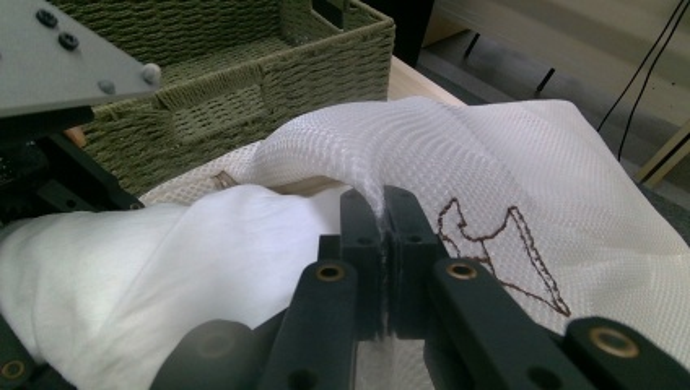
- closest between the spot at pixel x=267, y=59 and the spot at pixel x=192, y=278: The spot at pixel x=192, y=278.
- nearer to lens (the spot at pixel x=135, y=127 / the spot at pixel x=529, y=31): The spot at pixel x=135, y=127.
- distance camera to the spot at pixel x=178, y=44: 0.487 m.
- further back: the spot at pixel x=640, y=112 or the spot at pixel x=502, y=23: The spot at pixel x=502, y=23.
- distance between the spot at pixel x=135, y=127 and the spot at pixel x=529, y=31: 1.499 m.
